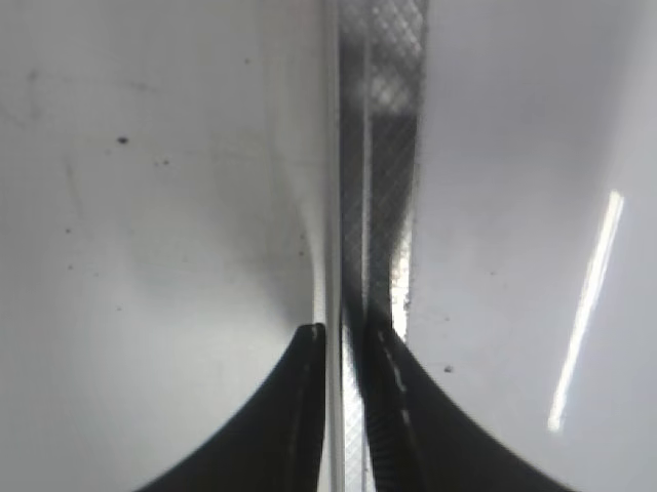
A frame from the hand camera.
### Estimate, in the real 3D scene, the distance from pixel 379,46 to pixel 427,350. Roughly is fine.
Estimated: 0.06 m.

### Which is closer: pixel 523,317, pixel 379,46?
The closer one is pixel 379,46.

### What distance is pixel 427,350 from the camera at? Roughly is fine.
Around 0.11 m.

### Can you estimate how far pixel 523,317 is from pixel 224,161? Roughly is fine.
It comes to 0.07 m.

